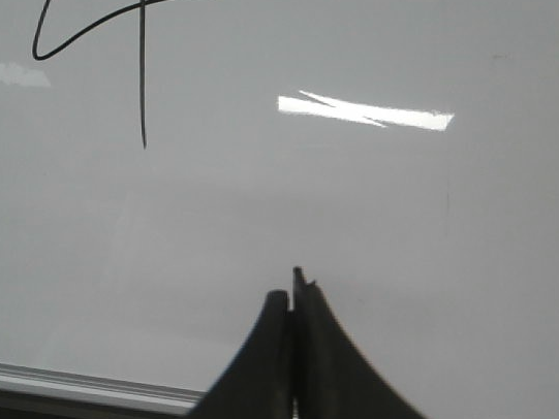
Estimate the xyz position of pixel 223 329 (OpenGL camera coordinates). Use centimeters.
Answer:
(-3.8, -8.3, -35.5)

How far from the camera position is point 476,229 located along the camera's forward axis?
33.4cm

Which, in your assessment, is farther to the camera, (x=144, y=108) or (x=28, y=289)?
(x=28, y=289)

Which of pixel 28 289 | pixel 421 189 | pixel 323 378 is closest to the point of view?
pixel 323 378

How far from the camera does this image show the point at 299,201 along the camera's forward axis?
0.339 m

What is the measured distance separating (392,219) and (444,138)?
0.204ft

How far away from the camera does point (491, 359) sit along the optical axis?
0.345m

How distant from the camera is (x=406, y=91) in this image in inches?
12.80

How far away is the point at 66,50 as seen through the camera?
0.339 metres

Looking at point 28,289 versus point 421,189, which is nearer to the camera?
point 421,189

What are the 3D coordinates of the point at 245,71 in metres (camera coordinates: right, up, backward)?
(-0.022, 0.091, -0.331)

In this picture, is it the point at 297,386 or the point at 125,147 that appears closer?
the point at 297,386

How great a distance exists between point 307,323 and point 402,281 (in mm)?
259

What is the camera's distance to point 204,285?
0.352 metres

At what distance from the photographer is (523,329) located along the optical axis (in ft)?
1.117

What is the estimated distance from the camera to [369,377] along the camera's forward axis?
79 millimetres

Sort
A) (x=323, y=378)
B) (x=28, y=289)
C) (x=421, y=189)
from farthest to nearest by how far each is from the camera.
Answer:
(x=28, y=289) → (x=421, y=189) → (x=323, y=378)

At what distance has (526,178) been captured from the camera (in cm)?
32.7

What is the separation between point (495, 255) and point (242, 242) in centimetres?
16.7

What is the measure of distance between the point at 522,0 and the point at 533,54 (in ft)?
0.111

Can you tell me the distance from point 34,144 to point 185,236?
0.120 meters

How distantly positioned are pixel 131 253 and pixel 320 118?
0.158 meters

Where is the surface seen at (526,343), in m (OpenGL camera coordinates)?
(0.164, -0.088, -0.342)
